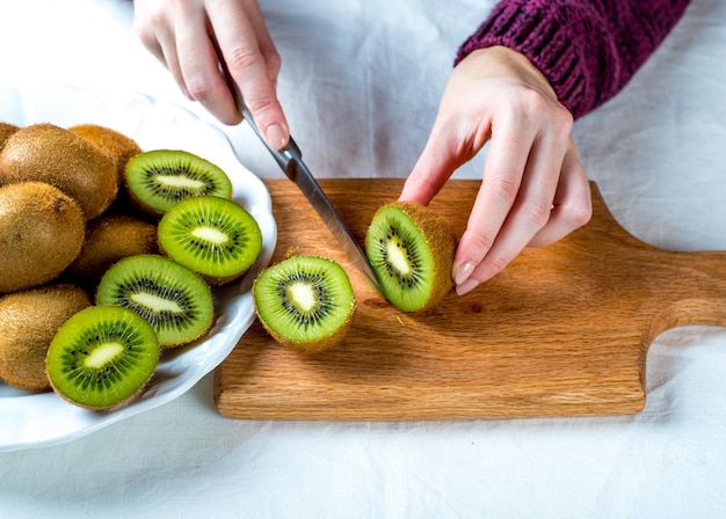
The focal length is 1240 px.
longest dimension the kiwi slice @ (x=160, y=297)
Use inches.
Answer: ~2.2 inches.
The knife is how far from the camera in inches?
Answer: ~24.7 inches.
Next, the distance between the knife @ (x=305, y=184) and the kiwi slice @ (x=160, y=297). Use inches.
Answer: ~3.7 inches.
